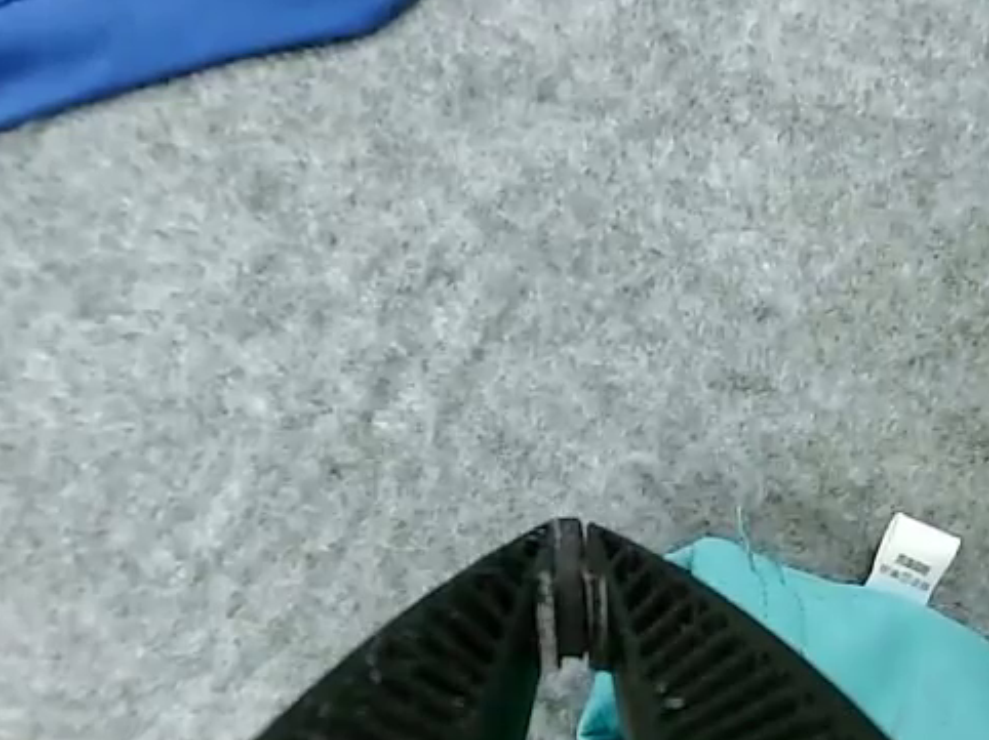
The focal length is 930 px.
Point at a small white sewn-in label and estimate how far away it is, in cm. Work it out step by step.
Position in the image: (912, 556)
Edges: (880, 547), (942, 573)
Size in pixels = √((942 - 880)² + (573 - 547)²) = 67 px
Real size ≈ 1.3 cm
Depth = focal length × real size / size in pixels = 930 × 1.3 / 67 = 18.0 cm
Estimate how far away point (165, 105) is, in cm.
15.5
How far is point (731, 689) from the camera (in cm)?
9.5
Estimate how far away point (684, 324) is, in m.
0.166
